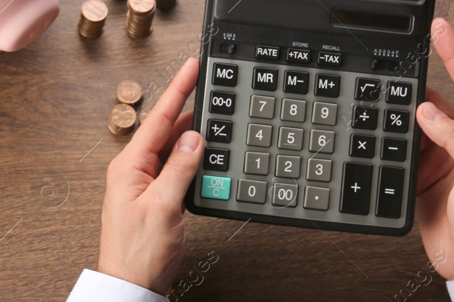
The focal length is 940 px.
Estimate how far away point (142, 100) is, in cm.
72.2
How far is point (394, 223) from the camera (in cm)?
64.7
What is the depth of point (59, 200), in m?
0.708
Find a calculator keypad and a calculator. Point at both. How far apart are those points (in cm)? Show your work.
Calculator keypad: at (305, 139), depth ≈ 65.3 cm
Calculator: at (314, 78), depth ≈ 65.7 cm
Offset across the image ≈ 4.2 cm
Depth offset = 65.7 - 65.3 = 0.4 cm
Distance = √(offset across the image² + depth offset²) = √(4.2² + 0.4²) = 4.2 cm
